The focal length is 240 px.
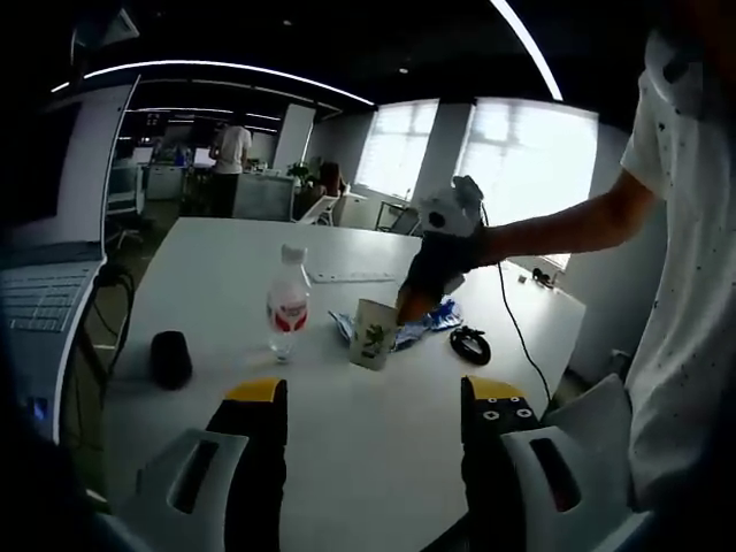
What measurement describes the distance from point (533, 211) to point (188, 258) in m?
2.834

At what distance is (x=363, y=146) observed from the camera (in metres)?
4.385

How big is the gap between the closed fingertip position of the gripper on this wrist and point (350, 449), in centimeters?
18.8

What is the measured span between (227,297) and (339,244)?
1.949 feet

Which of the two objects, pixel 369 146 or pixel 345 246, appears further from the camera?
pixel 369 146

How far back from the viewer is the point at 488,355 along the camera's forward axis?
0.476 m

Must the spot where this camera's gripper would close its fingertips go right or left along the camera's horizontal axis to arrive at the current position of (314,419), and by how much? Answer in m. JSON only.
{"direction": "left", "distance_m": 0.072}

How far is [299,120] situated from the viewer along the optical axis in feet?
15.691

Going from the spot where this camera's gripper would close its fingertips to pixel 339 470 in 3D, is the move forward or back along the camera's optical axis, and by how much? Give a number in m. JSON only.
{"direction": "forward", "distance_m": 0.074}

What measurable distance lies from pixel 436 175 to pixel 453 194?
3186 millimetres

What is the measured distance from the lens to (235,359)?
11.83 inches

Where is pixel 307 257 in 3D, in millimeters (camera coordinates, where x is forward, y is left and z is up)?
(756, 214, 56)

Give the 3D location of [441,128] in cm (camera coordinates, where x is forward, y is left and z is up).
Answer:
(296.5, -96.3, 212.2)

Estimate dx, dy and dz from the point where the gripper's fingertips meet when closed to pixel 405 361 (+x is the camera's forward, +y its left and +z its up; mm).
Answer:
(290, -58, -106)

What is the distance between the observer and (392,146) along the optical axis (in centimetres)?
382.0

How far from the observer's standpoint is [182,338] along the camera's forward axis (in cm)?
26.7

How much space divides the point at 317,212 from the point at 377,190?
2.117 m

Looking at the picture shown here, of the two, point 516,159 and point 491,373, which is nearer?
point 491,373

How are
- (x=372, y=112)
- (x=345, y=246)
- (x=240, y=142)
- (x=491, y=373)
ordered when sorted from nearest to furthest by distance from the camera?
(x=491, y=373) < (x=345, y=246) < (x=240, y=142) < (x=372, y=112)

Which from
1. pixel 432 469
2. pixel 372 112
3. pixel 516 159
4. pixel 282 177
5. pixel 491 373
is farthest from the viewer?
pixel 372 112

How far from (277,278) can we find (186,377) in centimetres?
19.4

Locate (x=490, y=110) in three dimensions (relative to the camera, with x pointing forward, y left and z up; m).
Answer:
(2.376, -1.518, 2.144)

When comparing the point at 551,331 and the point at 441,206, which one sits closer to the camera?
the point at 441,206

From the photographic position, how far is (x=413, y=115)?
134.83 inches

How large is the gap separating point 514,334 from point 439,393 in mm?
414

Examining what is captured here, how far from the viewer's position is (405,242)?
4.466 ft

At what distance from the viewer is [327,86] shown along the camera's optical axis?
3.306m
